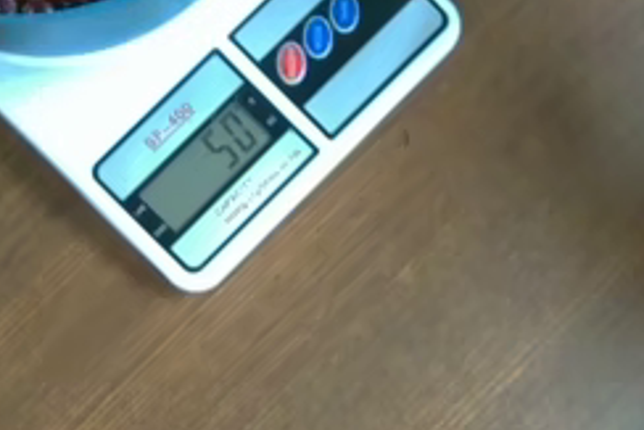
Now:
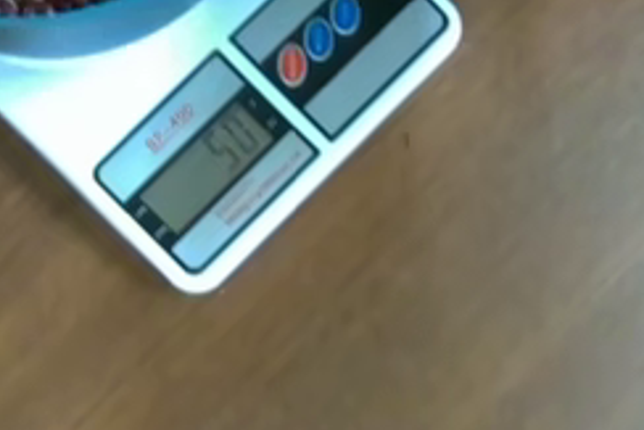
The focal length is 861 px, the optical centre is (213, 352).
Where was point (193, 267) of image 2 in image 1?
[192, 266]
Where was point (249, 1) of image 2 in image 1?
out of view
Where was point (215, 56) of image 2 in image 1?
[214, 54]
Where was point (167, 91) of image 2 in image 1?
[166, 89]
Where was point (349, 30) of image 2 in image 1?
[349, 28]
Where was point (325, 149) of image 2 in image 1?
[325, 147]
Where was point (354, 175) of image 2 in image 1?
[354, 173]
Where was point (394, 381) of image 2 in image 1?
[393, 379]
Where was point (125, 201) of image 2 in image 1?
[124, 199]
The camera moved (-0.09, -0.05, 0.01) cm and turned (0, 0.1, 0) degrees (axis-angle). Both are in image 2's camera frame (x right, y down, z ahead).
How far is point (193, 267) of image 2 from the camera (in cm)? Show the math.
Match in image 1: (192, 266)
Lens distortion: small
Corrected for the turn = (192, 266) rotated by (0, -0.1, 0) degrees = (190, 266)
Parallax in x = 190 - 193 = -3 px, too small to triangulate
Depth ~ 32.1 cm
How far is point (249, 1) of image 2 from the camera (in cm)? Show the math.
Match in image 1: out of view, so can't triangulate
Depth ~ 32.7 cm
